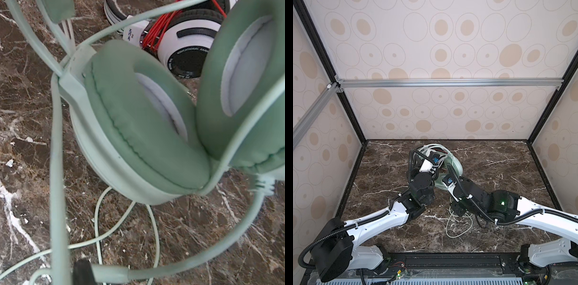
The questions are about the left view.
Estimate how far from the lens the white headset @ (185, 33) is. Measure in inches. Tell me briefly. The estimated depth of the white headset @ (185, 33) from the camera is 14.8 in.
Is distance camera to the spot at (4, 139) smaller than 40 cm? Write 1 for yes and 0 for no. 1
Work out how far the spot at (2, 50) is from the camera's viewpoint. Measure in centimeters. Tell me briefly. The range from the camera to the spot at (2, 50) is 34.6 cm.
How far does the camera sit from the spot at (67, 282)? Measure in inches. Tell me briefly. Looking through the camera, the spot at (67, 282) is about 3.1 in away.
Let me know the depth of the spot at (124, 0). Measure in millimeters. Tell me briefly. The camera is separated from the spot at (124, 0) by 464 mm.
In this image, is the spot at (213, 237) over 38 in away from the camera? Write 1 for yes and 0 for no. 0
